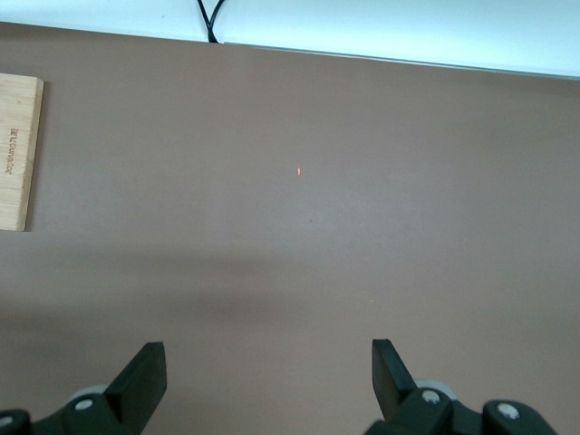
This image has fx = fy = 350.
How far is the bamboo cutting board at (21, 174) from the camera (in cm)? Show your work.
Actual size: about 23.9 cm
Edges: (21, 76), (21, 230)
Size in the image = 230 - 76 = 154 px
Depth = focal length * actual size / size in the image = 350 * 23.9 / 154 = 54.3 cm
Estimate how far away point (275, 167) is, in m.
0.557
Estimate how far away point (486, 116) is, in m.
0.568
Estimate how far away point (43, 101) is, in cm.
55.3
